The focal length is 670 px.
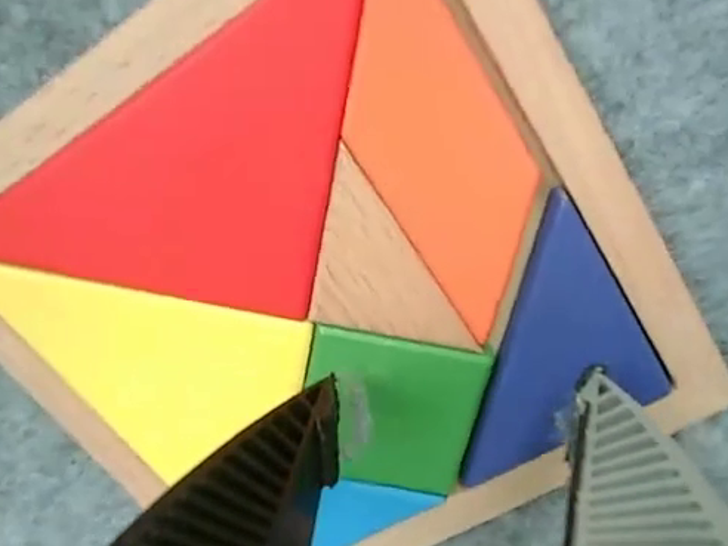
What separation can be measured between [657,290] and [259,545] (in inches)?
3.27

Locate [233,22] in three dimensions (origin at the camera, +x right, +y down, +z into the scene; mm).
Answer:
(-21, -39, 108)

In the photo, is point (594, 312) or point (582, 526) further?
point (594, 312)

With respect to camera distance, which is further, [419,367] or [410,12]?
[419,367]

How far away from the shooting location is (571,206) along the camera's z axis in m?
0.12

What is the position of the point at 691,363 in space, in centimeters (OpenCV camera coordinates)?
(6.3, 1.7, 12.8)

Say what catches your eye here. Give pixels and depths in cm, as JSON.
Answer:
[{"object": "green square", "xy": [413, 425], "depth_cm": 13.5}, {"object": "tray", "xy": [586, 167], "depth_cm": 11.5}]

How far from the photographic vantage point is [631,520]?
0.09 m

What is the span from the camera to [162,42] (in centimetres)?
11.1

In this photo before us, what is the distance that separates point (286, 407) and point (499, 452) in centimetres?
5.0

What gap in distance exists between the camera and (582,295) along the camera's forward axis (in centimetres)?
12.4

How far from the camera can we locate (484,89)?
111 millimetres

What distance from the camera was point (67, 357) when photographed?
13.2 cm

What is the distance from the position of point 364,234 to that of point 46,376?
0.231 feet

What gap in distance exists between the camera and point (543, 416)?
13.4cm

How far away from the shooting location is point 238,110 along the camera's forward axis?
11.3 cm

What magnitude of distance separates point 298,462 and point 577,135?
7.1cm

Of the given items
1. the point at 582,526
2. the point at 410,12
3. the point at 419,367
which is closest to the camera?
the point at 582,526
